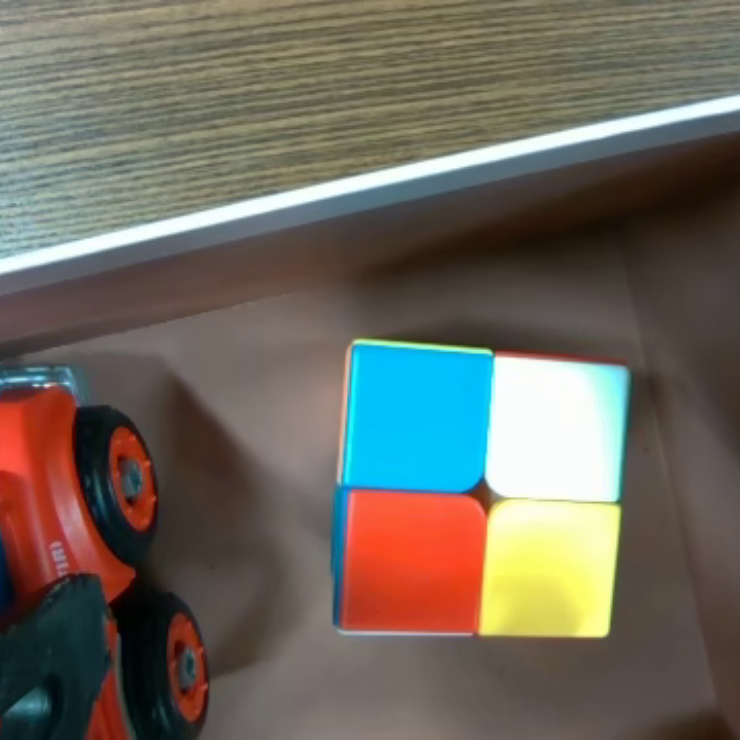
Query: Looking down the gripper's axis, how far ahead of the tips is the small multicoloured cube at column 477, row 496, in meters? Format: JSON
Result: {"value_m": 0.025}
